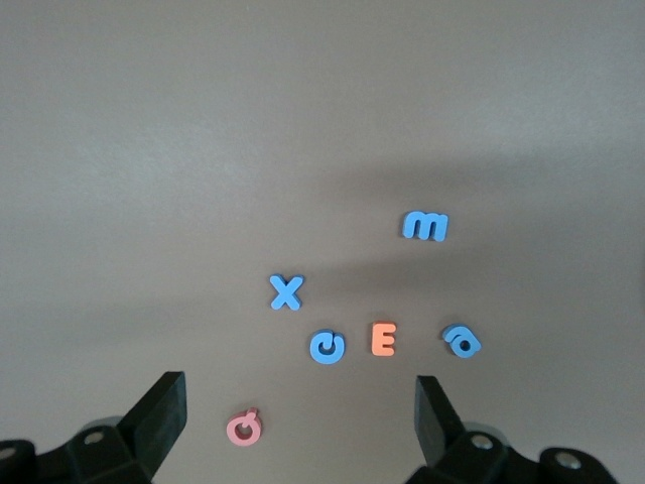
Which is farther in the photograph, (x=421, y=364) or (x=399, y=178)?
(x=421, y=364)

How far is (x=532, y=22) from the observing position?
32.1 cm

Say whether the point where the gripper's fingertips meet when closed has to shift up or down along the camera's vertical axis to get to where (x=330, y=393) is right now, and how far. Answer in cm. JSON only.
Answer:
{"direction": "down", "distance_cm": 8.2}

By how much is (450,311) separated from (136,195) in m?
0.304

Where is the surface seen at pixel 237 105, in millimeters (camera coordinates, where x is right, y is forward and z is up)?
(-75, 329, 119)

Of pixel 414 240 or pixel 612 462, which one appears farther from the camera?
pixel 612 462

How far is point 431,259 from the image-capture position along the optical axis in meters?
0.357

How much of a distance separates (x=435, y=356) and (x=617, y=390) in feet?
0.620

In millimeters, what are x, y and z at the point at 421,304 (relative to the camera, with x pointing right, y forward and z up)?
(90, 365, -54)

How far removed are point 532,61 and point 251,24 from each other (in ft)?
0.778

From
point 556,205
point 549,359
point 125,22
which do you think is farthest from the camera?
point 549,359

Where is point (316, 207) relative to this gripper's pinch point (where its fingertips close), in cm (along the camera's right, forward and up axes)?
(0.3, 18.2, 9.7)

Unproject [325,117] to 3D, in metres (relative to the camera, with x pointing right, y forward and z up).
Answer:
(-0.001, 0.332, 0.110)

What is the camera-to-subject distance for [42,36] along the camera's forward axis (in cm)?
31.6

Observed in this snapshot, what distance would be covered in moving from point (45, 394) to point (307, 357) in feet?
0.843

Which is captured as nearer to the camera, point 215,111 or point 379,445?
point 215,111

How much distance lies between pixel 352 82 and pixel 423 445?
28.3 cm

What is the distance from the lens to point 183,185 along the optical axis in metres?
0.340

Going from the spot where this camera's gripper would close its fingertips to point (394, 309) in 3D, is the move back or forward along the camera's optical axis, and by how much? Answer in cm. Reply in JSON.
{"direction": "forward", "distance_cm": 20.1}

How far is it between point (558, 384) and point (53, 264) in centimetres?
49.4

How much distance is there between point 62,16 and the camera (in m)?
0.314

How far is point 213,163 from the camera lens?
33.7 cm

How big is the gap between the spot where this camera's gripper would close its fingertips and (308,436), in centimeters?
25.9

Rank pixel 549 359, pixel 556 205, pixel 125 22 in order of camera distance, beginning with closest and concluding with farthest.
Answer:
pixel 125 22 → pixel 556 205 → pixel 549 359

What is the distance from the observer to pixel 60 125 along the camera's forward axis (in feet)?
1.080

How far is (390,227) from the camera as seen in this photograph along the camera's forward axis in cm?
35.1

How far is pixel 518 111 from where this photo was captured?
33.4 centimetres
